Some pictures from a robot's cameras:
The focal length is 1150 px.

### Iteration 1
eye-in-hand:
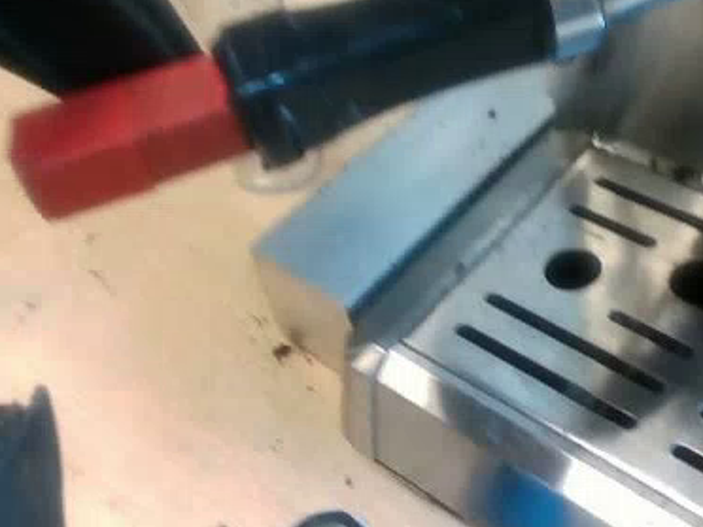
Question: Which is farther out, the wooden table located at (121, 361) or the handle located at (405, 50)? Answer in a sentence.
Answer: Checking the wooden table located at (121, 361) against the handle located at (405, 50), the farther from the camera turns out to be the wooden table.

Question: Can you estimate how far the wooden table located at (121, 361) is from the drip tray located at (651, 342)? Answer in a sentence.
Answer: The distance from the drip tray located at (651, 342) to the wooden table located at (121, 361) is 8 in.

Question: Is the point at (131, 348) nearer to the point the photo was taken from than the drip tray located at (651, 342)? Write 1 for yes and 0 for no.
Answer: 0


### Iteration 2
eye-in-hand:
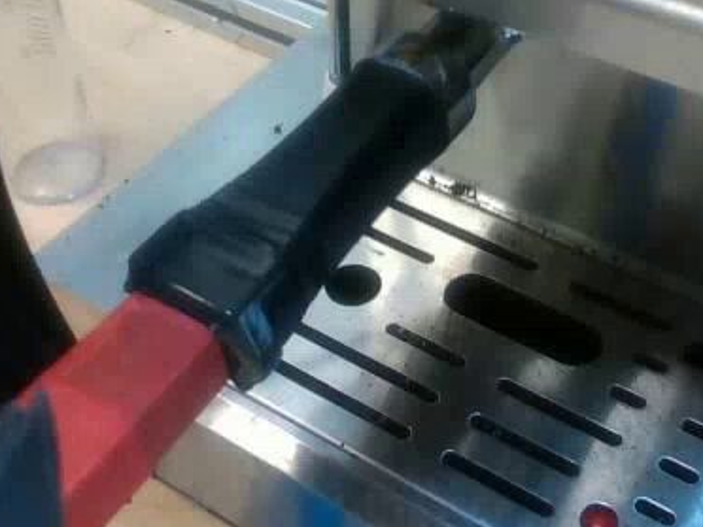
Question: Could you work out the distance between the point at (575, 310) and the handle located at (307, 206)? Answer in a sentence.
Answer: The estimated distance from the handle located at (307, 206) to the point at (575, 310) is 7 in.

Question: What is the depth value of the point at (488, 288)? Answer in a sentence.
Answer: In this image, the depth of the point at (488, 288) is roughly 15 in.

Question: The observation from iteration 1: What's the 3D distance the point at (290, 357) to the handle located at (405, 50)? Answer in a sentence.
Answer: Going straight from the point at (290, 357) to the handle located at (405, 50) covers 8 in.

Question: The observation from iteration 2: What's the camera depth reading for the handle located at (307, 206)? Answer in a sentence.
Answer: The range from the camera to the handle located at (307, 206) is 9 in.

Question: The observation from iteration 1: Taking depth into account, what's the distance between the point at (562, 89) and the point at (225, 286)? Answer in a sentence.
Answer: The actual distance between the point at (562, 89) and the point at (225, 286) is close to 6 in.

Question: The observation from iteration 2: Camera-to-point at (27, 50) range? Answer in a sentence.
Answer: The point at (27, 50) has a depth from the camera of 18 in.

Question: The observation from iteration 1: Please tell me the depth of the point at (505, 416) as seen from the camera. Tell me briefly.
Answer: The depth of the point at (505, 416) is 14 in.

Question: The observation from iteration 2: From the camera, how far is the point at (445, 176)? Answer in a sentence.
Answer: The photo places the point at (445, 176) at a depth of 16 in.

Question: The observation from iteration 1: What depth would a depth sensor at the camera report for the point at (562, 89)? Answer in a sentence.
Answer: Seen from the camera, the point at (562, 89) lies at a depth of 16 in.

